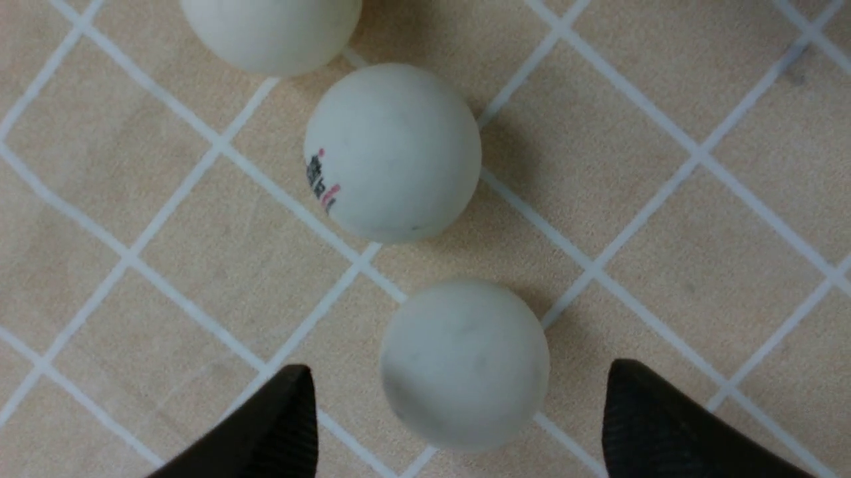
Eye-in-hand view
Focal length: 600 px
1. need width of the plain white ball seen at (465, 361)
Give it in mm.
My estimate is 39 mm.
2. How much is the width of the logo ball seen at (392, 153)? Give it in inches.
1.5 in or so.
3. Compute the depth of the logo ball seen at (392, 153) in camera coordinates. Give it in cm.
Approximately 11.9 cm.
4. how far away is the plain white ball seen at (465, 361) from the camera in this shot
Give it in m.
0.128 m or so.
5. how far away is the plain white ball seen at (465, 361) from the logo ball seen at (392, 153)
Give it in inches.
Best guess: 1.8 in.
